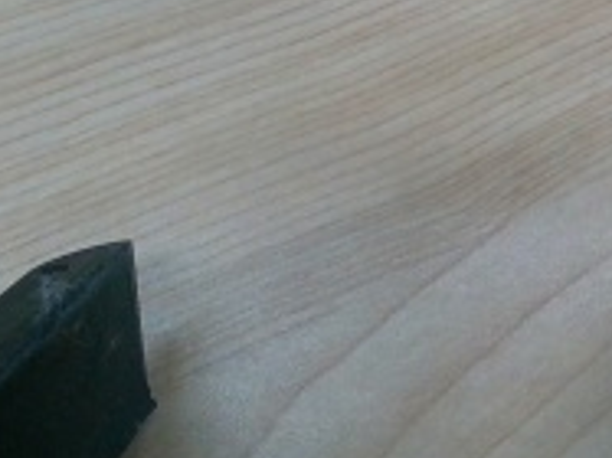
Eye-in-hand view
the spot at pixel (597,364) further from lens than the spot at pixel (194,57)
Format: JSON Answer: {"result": false}
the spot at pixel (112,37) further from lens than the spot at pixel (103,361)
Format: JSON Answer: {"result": true}
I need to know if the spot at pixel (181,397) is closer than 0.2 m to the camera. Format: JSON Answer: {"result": true}
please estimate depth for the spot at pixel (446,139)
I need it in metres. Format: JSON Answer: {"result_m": 0.123}
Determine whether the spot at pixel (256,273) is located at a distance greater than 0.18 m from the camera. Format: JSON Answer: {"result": false}
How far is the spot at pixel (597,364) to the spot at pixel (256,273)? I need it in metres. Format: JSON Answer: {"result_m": 0.054}
